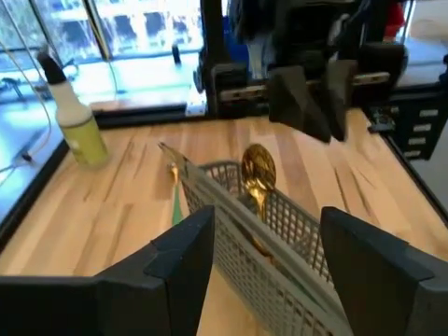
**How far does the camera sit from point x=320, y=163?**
618 millimeters

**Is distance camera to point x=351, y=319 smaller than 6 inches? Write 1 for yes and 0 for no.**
1

